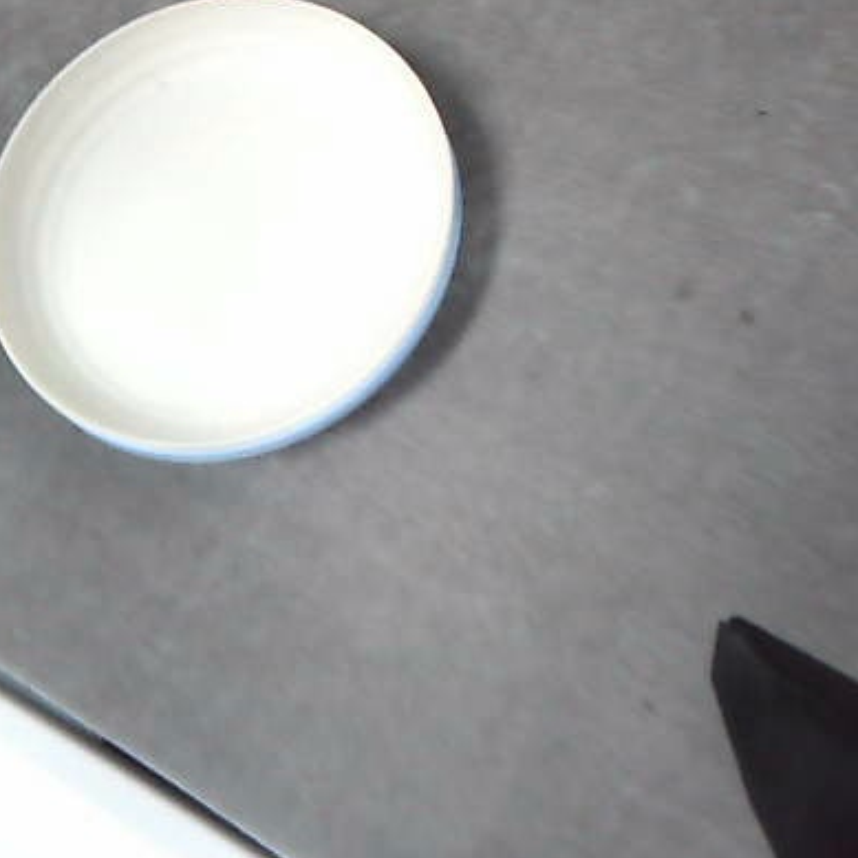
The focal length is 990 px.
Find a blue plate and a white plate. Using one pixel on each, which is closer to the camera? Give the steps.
Blue plate: pixel (415, 327), depth ~ 37.8 cm
White plate: pixel (215, 215), depth ~ 43.3 cm
Depths: 37.8 < 43.3
Closer to the camera: blue plate
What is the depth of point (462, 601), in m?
0.367
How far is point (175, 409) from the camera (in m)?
0.405
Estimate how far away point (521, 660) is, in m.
0.356
